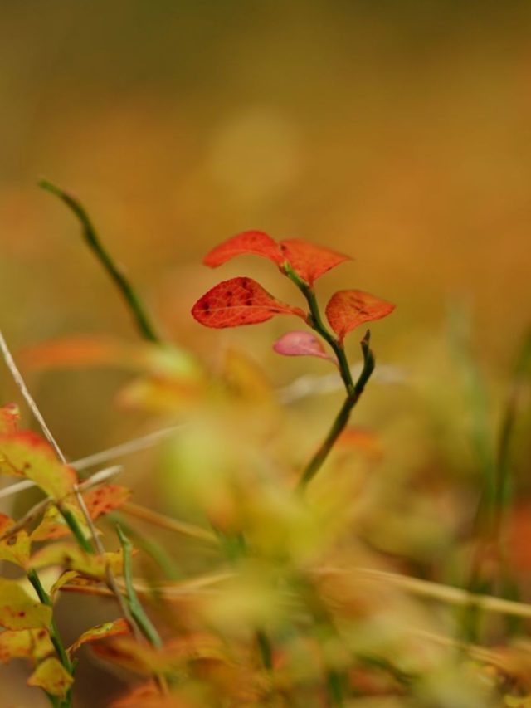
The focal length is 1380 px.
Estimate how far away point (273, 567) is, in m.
0.291
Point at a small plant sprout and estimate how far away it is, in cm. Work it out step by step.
Pixel: (296, 343)
Edges: (236, 236), (358, 397)
Span in the image = sqrt((358 - 236)^2 + (397 - 236)^2) = 202 px
Actual span: about 3.6 cm
Distance = focal length * actual span / span in the image = 1380 * 3.6 / 202 = 24.6 cm
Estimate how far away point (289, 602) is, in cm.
29.3
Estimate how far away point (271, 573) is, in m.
0.287
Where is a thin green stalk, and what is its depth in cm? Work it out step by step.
Pixel: (343, 373)
Edges: (287, 263), (305, 487)
Span in the image = sqrt((305 - 287)^2 + (487 - 263)^2) = 225 px
Actual span: about 4.0 cm
Distance = focal length * actual span / span in the image = 1380 * 4.0 / 225 = 24.5 cm
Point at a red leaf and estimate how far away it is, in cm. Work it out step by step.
Pixel: (239, 305)
Edges: (193, 305), (299, 308)
Span in the image = sqrt((299 - 193)^2 + (308 - 305)^2) = 106 px
Actual span: about 1.9 cm
Distance = focal length * actual span / span in the image = 1380 * 1.9 / 106 = 24.7 cm
